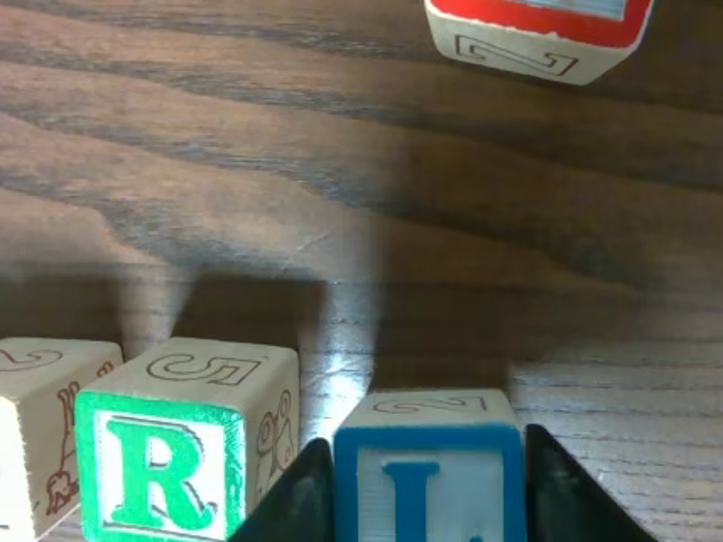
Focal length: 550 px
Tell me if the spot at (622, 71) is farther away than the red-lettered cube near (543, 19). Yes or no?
yes

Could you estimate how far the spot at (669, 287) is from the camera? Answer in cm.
10.2 centimetres

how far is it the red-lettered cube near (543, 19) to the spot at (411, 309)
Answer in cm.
6.0 centimetres

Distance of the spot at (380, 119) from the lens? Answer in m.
0.107 metres

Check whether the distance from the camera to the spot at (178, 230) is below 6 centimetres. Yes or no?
no

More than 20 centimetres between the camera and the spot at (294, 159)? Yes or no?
no

